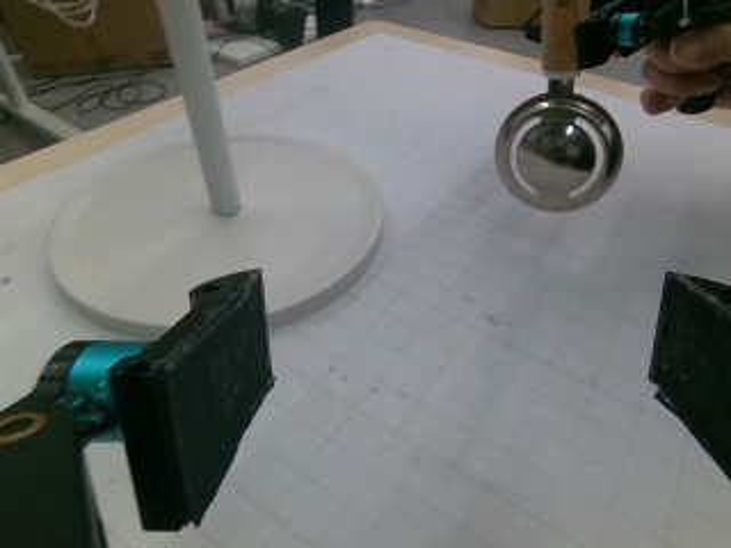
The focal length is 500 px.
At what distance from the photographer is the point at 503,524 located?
199 mm

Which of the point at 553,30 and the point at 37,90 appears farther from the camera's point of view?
the point at 37,90

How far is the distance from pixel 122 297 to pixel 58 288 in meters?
0.051

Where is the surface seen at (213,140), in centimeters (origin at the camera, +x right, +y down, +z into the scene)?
(-8.8, -7.8, 30.0)

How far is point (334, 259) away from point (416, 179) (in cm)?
12.3

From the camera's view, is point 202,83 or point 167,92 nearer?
point 202,83

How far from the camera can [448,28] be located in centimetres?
262.8

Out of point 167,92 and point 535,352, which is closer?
point 535,352

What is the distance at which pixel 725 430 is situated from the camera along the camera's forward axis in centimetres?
7.3

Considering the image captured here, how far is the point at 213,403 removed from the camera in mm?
78

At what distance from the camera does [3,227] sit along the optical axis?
344mm

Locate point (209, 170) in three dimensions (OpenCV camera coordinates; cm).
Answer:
(-9.4, -6.4, 31.3)

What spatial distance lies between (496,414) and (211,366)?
0.618 ft

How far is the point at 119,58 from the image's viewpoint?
2.085 metres

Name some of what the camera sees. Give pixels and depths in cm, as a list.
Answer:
- wheel (558, 151): 26.8 cm

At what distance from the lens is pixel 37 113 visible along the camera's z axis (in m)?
1.666

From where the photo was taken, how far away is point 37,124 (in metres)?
1.628

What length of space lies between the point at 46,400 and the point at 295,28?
2.440 m
